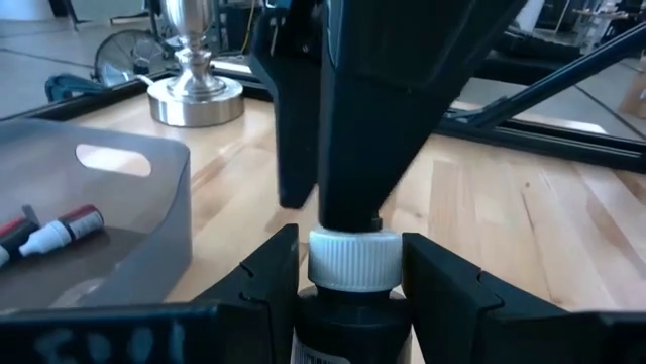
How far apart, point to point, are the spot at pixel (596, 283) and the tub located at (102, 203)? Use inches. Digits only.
15.1
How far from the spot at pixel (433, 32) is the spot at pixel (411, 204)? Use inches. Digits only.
10.4
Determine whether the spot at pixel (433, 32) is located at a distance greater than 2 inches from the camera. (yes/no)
Yes
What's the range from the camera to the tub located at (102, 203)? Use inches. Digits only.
9.7
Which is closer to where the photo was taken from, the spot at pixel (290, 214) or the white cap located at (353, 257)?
white cap located at (353, 257)
